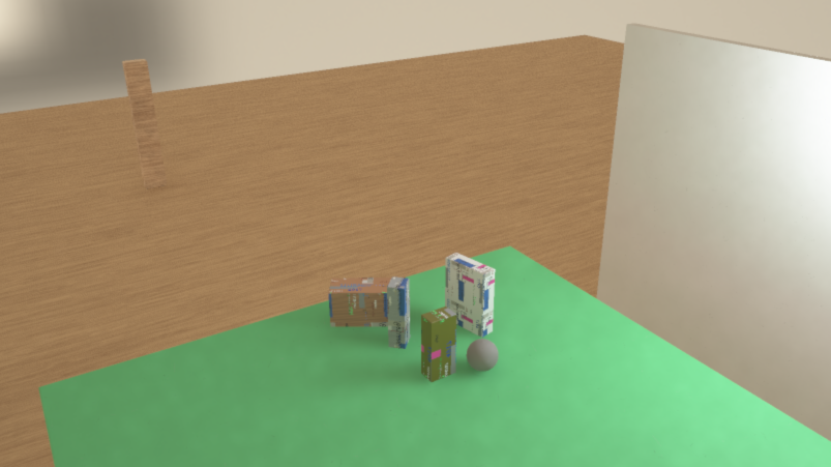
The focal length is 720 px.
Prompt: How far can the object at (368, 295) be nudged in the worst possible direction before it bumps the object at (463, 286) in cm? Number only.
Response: 6.0

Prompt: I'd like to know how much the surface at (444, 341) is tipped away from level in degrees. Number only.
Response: 90

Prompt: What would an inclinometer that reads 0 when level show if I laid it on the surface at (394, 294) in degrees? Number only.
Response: 90

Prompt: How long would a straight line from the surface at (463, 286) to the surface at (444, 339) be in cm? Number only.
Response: 12.5

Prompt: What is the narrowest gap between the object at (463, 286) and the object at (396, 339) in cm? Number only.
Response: 7.2

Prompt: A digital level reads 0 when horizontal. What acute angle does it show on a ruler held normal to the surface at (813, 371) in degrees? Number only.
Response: 0

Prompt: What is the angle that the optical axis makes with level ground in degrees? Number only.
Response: 26

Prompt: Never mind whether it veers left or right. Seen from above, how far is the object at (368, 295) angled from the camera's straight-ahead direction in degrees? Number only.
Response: 89

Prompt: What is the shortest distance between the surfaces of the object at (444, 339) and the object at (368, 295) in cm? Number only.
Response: 10.9

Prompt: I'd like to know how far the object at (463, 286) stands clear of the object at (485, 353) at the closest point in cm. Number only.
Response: 5.1

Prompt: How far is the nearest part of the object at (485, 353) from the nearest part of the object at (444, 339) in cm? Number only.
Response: 1.6

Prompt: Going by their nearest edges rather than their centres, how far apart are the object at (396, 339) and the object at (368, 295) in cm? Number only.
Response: 2.3

